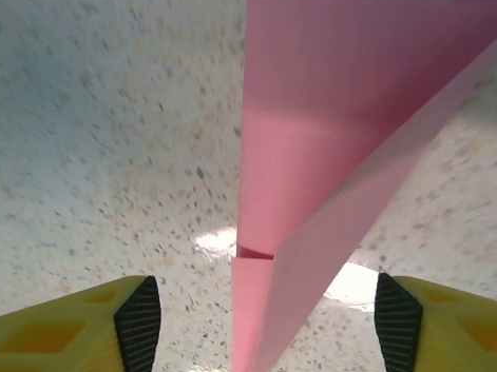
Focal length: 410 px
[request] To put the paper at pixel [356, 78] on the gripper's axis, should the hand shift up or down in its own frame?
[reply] Up.
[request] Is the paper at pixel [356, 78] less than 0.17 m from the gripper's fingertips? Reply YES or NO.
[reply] YES.
